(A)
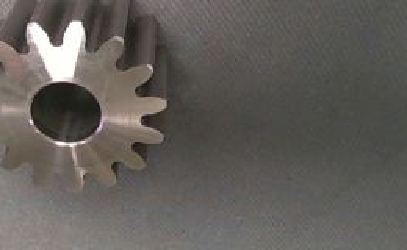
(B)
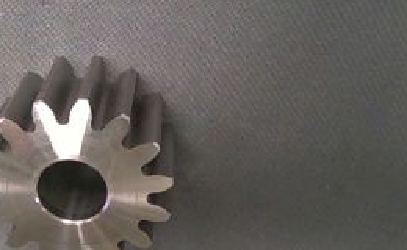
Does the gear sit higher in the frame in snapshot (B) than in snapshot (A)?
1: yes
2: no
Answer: 2
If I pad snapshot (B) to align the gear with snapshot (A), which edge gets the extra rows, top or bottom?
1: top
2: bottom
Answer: 2
